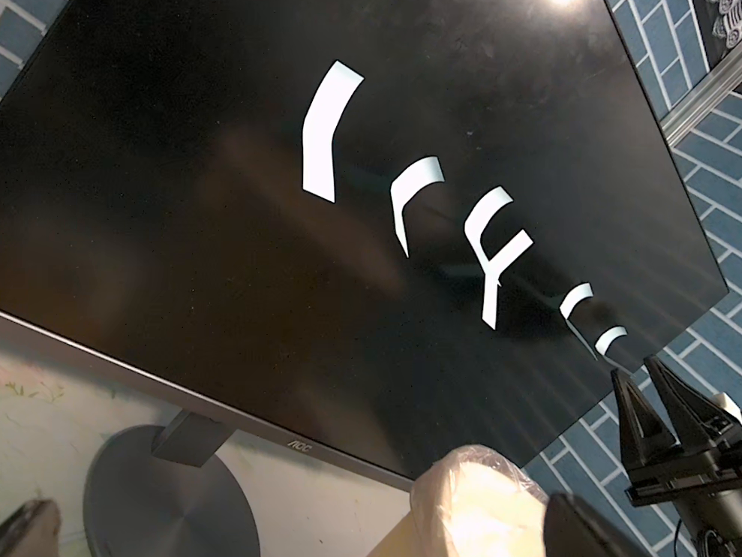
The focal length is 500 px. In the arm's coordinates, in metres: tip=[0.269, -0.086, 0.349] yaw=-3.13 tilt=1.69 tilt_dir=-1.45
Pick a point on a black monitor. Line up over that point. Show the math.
Black monitor: at (314, 191)
Where the gripper would land: below the picture
Offset right in the picture ≈ 0.005 m
Offset up in the picture ≈ 0.212 m
Picture right, in the arm's axes = (cos(yaw), sin(yaw)) = (cos(-3.13), sin(-3.13)) = (-1.000, -0.012)
Picture up, in the arm's axes = (-sin(yaw), cos(yaw)) = (0.012, -1.000)
Move = offset right × picture right + offset up × picture up = 0.005 × (-1.000, -0.012) + 0.212 × (0.012, -1.000) = (-0.002, -0.212) m
Target = tip + move = (0.269, -0.086) + (-0.002, -0.212) = (0.267, -0.298) m
Distance to move = √((-0.002)² + (-0.212)²) = 0.212 m
Lined up already (within 0.02 m)? 0.212 ≥ 0.02, so no
